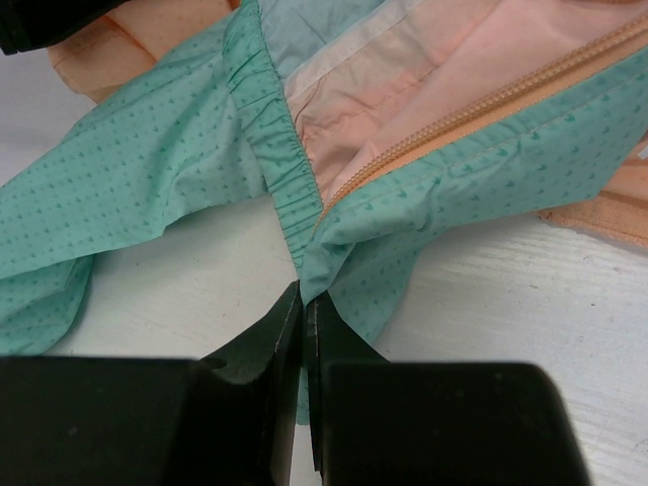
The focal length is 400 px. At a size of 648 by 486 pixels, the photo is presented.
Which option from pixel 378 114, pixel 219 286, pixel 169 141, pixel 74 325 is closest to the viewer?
pixel 378 114

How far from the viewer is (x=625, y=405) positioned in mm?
143

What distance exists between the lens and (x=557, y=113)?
0.11 metres

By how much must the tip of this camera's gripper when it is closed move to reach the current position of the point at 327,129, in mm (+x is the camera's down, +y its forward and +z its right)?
(-65, 10, 8)

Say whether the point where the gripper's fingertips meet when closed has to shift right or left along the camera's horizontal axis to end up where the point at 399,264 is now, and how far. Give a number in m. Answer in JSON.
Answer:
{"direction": "right", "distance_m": 0.035}

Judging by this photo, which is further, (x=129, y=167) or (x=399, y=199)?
(x=129, y=167)

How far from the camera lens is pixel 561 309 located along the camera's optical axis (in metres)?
0.15

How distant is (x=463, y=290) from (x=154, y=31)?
0.19 metres

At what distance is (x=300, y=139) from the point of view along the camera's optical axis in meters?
0.16

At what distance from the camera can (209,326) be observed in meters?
0.21

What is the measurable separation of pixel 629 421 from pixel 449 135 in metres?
0.12

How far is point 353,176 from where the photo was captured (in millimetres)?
124

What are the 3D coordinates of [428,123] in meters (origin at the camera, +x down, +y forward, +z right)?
(-0.041, 0.128, 0.034)

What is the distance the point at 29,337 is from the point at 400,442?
255mm

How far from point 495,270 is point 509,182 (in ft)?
0.19

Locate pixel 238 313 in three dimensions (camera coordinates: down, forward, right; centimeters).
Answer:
(3.3, 20.1, -4.4)

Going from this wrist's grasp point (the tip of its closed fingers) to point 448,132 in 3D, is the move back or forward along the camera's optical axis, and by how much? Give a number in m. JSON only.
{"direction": "back", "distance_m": 0.034}

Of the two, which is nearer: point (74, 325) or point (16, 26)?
point (16, 26)

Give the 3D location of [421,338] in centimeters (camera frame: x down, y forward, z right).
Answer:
(3.8, 17.0, 4.2)

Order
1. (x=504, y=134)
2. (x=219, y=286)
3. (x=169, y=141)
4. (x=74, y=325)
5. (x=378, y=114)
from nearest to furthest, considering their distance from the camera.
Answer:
(x=504, y=134) → (x=378, y=114) → (x=169, y=141) → (x=219, y=286) → (x=74, y=325)

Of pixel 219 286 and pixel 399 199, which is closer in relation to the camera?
pixel 399 199

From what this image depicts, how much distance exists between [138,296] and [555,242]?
21.1 centimetres

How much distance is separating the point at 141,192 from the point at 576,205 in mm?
180

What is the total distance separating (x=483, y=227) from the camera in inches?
6.50

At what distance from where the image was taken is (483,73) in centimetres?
12.4

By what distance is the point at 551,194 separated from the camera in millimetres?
125

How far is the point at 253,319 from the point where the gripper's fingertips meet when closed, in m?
0.06
